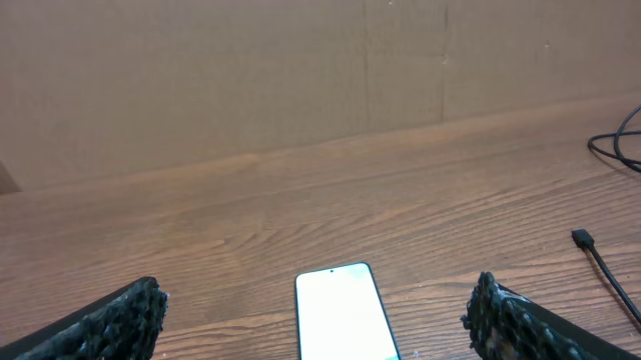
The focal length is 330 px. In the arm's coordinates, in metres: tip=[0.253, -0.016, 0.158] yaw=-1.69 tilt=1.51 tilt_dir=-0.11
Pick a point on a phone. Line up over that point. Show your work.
Phone: pixel (344, 323)
Going straight down, the gripper lands: below the picture
Offset right in the picture ≈ 0.002 m
Offset up in the picture ≈ 0.111 m
Picture right, in the arm's axes = (cos(yaw), sin(yaw)) = (cos(-1.69), sin(-1.69)) = (-0.119, -0.993)
Picture up, in the arm's axes = (-sin(yaw), cos(yaw)) = (0.993, -0.119)
Move = offset right × picture right + offset up × picture up = 0.002 × (-0.119, -0.993) + 0.111 × (0.993, -0.119) = (0.110, -0.015) m
New position = tip + move = (0.253, -0.016) + (0.110, -0.015) = (0.363, -0.031) m
Length of the move = √(0.110² + (-0.015)²) = 0.111 m
Lined up to begin with (within 0.02 m)? 0.111 ≥ 0.02, so no
